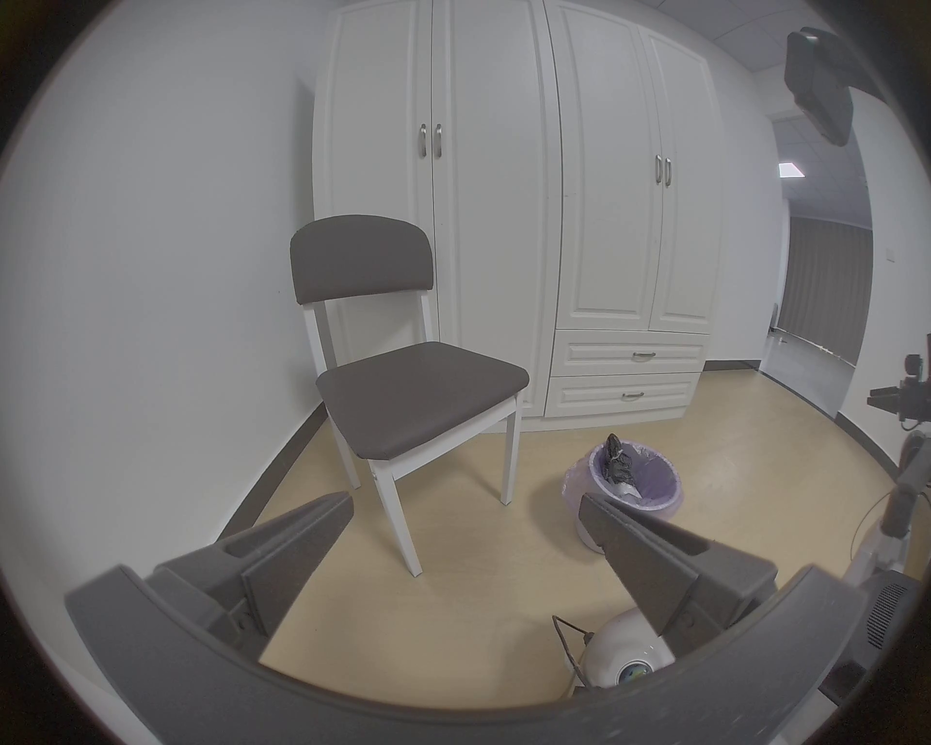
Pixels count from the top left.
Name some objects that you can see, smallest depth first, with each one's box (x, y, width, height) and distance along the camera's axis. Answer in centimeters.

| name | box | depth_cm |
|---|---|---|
| gray chair | [290, 215, 239, 362] | 40.1 |
| trash can | [562, 440, 121, 113] | 48.8 |

